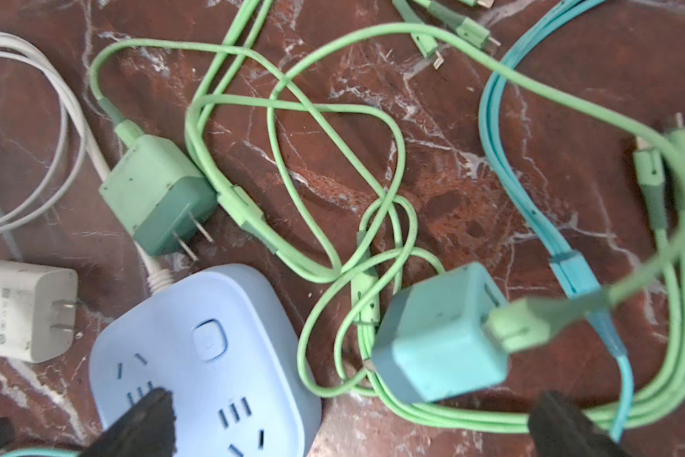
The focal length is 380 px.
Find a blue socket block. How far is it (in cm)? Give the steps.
Pixel: (438, 358)
Edges: (371, 361), (484, 323)
Span in pixels = √((484 − 371)² + (361 − 323)²) = 119 px
Actual span ≈ 4.0 cm
Depth = focal length × actual span / span in pixels = 380 × 4.0 / 119 = 12.8 cm
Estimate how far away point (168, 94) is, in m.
0.22
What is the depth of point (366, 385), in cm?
18.9
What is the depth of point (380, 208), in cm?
17.8
